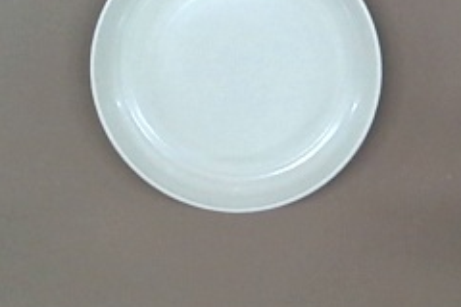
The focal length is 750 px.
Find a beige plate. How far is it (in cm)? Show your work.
Position in the image: (239, 68)
Endpoints: (89, 69), (381, 69)
Size in the image = 381 − 89 = 292 px
Real size ≈ 20.0 cm
Distance = focal length × real size / size in the image = 750 × 20.0 / 292 = 51.4 cm
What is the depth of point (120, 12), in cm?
50.6
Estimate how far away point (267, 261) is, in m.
0.560
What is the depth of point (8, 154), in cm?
54.3
